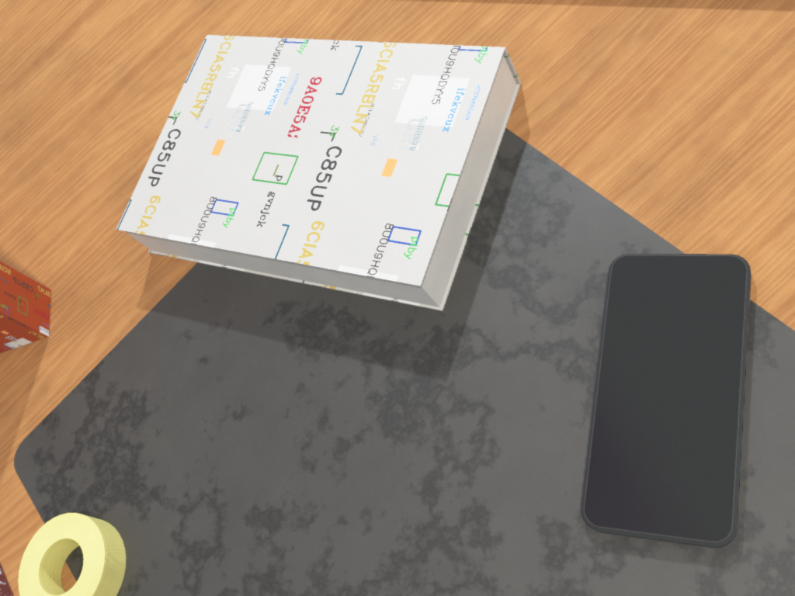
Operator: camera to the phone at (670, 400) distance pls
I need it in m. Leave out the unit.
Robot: 0.432
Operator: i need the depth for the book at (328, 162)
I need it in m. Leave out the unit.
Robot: 0.538
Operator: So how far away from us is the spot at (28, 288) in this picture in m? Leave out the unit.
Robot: 0.615
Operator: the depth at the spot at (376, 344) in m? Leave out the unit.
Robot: 0.517
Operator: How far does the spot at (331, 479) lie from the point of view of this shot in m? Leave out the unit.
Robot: 0.494
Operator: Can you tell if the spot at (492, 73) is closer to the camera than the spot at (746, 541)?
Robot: No.
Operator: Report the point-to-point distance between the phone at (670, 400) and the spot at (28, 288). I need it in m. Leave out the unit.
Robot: 0.429
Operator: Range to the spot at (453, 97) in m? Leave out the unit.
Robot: 0.522
